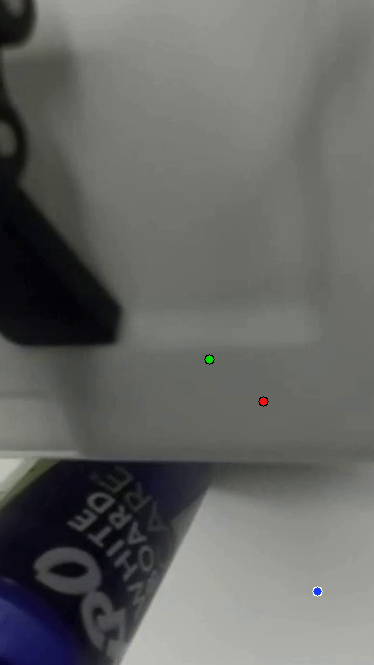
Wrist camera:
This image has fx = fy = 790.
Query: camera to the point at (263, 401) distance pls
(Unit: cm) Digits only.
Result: 13.8
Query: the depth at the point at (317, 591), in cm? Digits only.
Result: 30.3
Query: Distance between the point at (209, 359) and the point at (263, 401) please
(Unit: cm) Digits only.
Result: 1.2
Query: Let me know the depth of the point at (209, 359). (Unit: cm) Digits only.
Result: 13.9
